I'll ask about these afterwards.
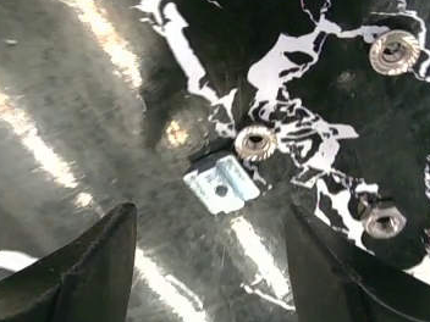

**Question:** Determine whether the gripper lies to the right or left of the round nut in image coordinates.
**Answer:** left

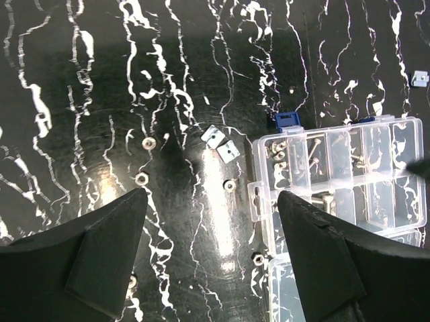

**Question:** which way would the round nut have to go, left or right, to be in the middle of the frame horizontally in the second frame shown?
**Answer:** right

